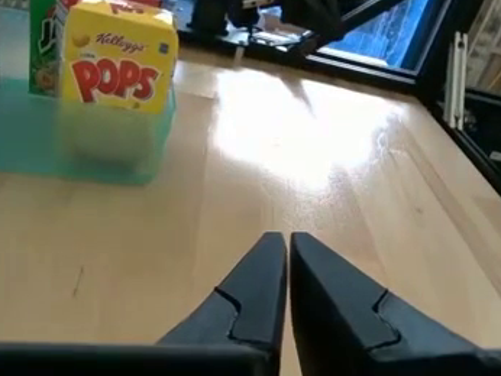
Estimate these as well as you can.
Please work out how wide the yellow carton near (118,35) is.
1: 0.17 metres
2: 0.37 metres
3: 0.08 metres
3: 0.08 metres
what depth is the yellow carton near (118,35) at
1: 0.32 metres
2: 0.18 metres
1: 0.32 metres
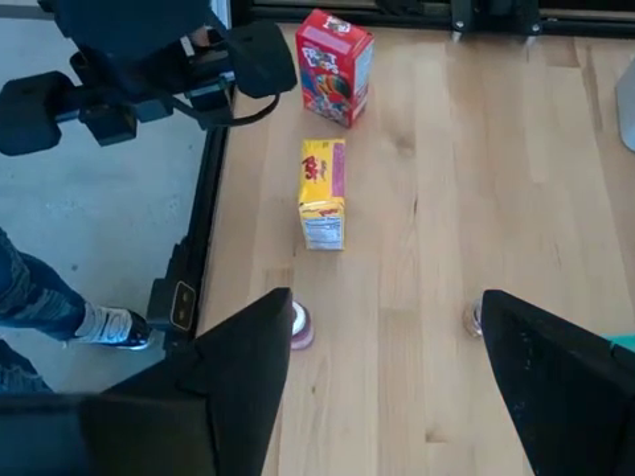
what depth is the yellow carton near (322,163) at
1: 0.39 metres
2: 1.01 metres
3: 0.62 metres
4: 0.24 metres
1: 0.39 metres
